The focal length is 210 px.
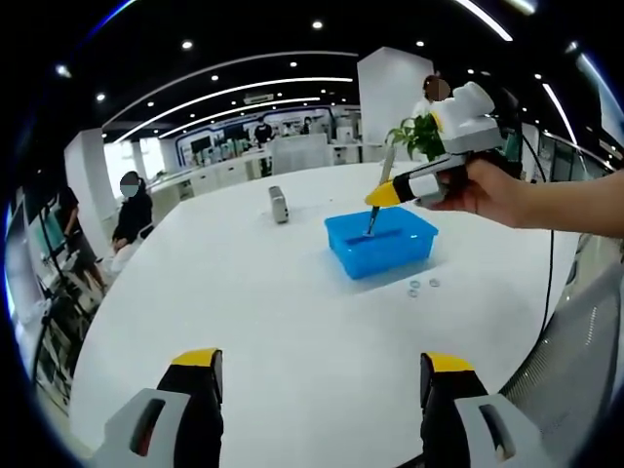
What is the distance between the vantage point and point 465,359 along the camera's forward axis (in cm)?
16.8

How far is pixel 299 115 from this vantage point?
4.38 m

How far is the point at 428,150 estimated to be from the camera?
601 mm

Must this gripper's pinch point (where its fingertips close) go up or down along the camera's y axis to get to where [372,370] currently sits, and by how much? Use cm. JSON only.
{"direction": "down", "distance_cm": 6.4}

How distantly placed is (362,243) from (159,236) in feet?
2.17

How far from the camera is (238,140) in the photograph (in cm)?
439.5

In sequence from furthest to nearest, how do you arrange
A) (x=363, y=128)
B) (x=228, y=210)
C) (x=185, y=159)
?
1. (x=185, y=159)
2. (x=363, y=128)
3. (x=228, y=210)

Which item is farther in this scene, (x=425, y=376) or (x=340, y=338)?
(x=340, y=338)

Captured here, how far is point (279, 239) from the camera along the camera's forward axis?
429mm

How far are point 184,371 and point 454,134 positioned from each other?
10.61 inches

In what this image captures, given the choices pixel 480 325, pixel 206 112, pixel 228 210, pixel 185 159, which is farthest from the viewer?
pixel 185 159

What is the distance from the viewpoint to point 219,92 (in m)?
2.96

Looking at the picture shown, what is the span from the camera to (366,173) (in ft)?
2.91

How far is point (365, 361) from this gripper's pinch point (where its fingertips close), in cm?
10.6

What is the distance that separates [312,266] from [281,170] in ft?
4.54

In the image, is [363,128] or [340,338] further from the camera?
[363,128]

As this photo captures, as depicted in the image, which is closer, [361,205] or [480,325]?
[480,325]

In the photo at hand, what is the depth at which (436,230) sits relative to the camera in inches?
12.12

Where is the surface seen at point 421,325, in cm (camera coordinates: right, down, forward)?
(12.2, 9.0, 22.1)

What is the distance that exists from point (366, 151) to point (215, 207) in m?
3.39

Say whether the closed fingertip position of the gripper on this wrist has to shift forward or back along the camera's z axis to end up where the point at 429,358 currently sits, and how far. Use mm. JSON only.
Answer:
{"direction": "back", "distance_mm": 28}

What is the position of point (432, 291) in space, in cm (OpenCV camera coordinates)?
(16.0, 5.6, 26.5)

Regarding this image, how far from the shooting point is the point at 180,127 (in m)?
3.86

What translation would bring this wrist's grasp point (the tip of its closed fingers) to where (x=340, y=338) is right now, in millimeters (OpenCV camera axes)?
(18, 42, 107)

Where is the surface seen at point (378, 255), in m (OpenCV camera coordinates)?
(0.082, 0.005, 0.290)

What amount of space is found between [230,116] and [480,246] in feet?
19.15

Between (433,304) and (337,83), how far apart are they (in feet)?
18.50
